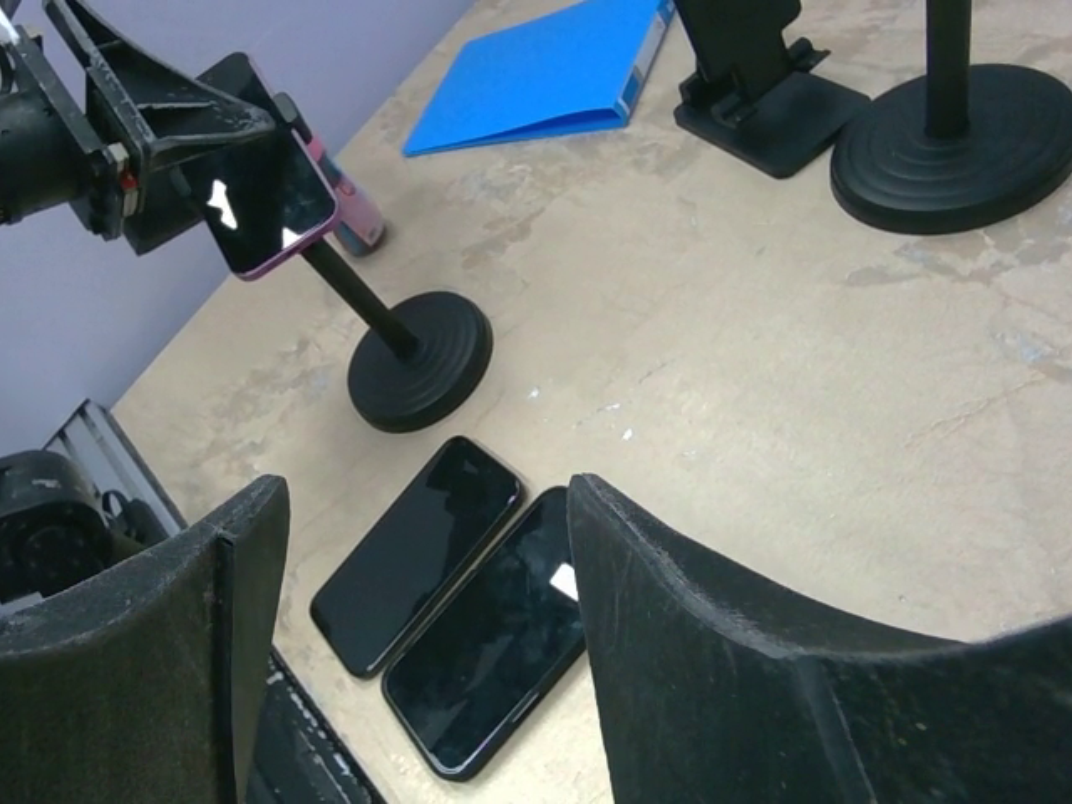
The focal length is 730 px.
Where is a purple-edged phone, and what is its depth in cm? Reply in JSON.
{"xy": [262, 193], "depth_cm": 39.8}
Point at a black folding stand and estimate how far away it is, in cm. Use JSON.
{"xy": [759, 108], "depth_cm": 47.4}
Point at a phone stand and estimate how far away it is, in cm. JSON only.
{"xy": [962, 146], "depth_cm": 37.3}
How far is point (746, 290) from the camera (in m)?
0.416
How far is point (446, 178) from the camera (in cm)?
62.7
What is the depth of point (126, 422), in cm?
68.7
